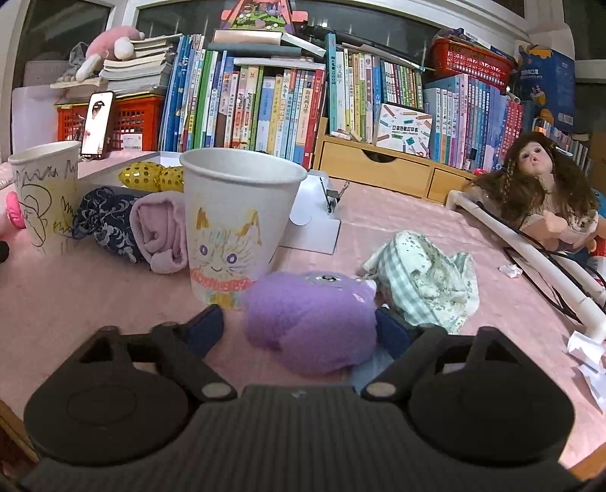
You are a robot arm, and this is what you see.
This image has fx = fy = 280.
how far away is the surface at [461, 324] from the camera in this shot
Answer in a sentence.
Relative to the camera, the surface at [461, 324] sits at a depth of 17.3 centimeters.
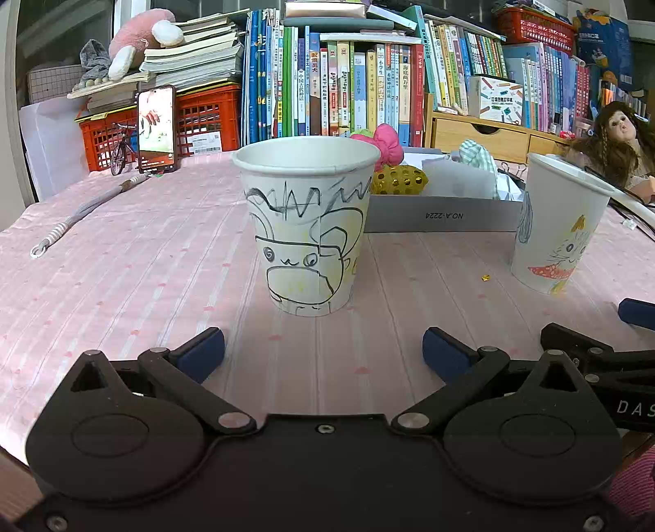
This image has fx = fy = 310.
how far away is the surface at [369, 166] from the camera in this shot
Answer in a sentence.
Relative to the camera, the surface at [369, 166] sits at a depth of 13.5 centimeters.
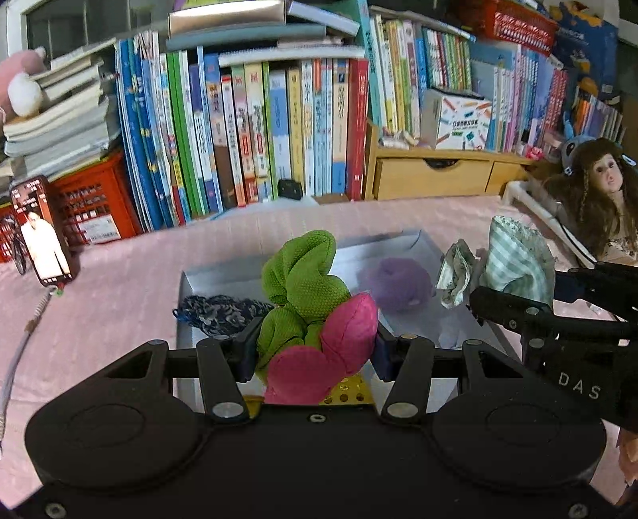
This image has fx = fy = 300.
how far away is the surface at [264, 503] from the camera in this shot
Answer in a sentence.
Relative to the camera, the surface at [264, 503] sits at a depth of 3.5 centimeters.
